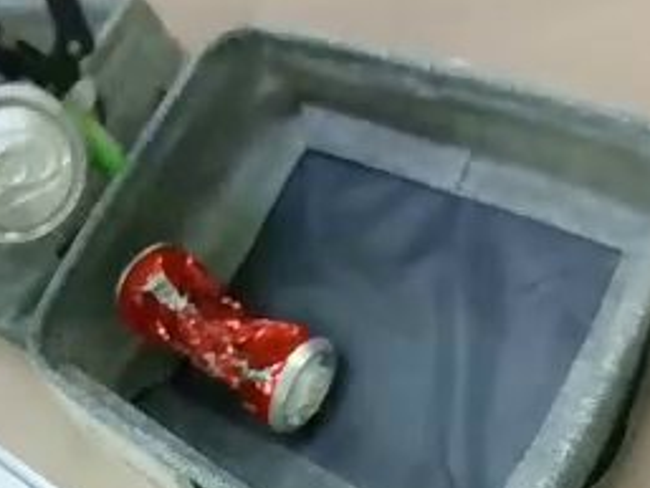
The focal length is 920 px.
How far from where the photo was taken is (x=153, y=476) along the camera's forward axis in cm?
46.8

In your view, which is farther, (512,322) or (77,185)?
(512,322)

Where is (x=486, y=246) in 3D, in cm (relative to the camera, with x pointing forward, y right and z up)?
(46.6, 8.3, 0.0)

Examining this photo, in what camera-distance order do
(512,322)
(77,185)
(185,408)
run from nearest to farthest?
1. (77,185)
2. (512,322)
3. (185,408)

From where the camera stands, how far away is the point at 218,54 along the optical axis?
0.505 m

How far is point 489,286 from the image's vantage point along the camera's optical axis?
45.6 centimetres

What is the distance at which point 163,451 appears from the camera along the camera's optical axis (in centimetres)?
39.9

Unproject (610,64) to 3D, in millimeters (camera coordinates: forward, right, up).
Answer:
(493, 159, 103)

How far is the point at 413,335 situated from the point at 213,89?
0.587 feet

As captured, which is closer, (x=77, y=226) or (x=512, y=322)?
(x=512, y=322)

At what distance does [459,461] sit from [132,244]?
0.218m

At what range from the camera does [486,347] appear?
0.441 metres

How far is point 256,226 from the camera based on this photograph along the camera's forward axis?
0.536 meters

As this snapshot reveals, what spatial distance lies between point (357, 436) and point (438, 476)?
4.9cm

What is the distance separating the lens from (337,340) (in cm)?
47.9

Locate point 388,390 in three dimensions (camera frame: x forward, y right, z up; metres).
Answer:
(0.453, 0.032, -0.072)

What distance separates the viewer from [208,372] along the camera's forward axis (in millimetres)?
459

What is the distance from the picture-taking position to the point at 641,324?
340mm

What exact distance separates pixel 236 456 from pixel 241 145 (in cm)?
18.8

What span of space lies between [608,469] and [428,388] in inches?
4.01

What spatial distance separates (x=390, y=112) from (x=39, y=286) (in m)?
0.229

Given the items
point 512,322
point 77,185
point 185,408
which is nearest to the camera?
point 77,185

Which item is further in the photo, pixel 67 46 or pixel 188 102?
pixel 188 102
